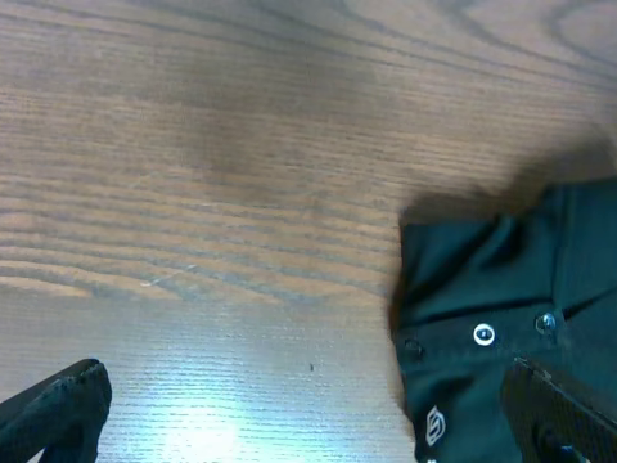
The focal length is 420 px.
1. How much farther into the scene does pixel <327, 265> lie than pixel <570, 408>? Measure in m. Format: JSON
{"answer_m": 0.24}
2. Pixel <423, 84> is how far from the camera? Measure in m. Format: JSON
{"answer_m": 0.34}
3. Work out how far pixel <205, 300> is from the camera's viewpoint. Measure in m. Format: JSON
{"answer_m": 0.30}
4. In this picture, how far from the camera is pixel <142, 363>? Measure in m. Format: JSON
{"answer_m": 0.29}
